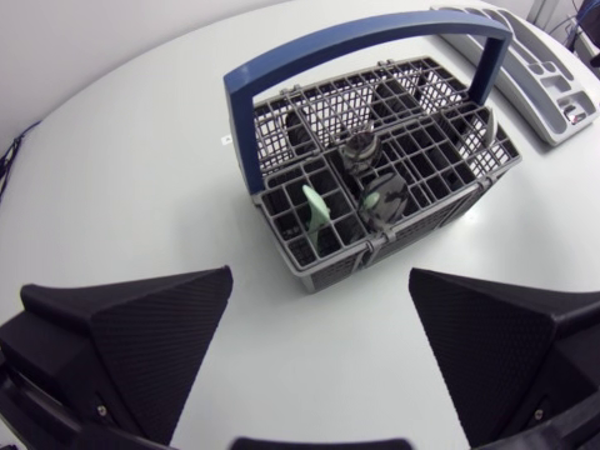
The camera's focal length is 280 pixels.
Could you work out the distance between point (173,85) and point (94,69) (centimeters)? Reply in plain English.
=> A string stretched from point (173,85) to point (94,69) would measure 28.7 cm.
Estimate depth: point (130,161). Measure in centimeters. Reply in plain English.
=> In camera coordinates, point (130,161) has a depth of 36.7 cm.
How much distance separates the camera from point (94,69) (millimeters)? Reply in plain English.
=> Seen from the camera, point (94,69) lies at a depth of 457 mm.
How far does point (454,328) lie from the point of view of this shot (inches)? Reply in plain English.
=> Seen from the camera, point (454,328) lies at a depth of 2.8 in.
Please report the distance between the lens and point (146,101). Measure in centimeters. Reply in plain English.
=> Point (146,101) has a depth from the camera of 41.3 cm.
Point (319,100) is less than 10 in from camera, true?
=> yep
